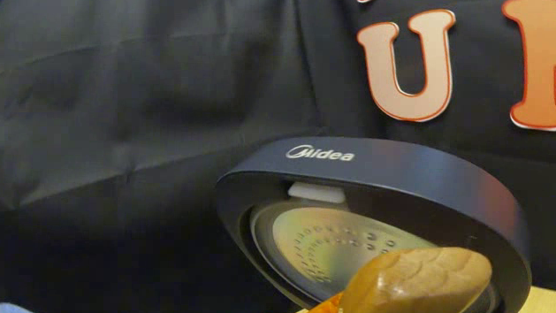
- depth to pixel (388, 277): 6.2 cm
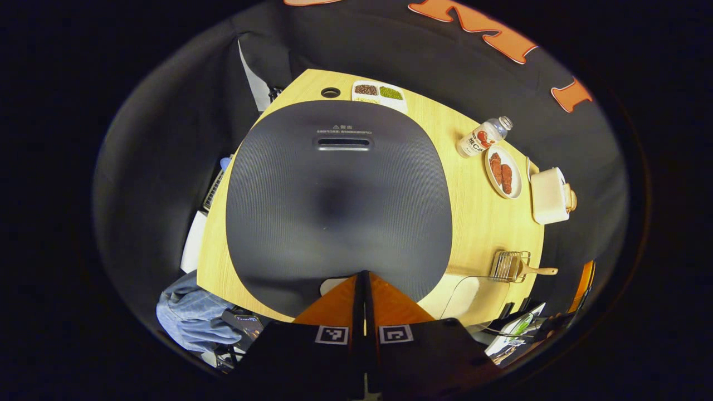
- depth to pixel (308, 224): 13.4 cm
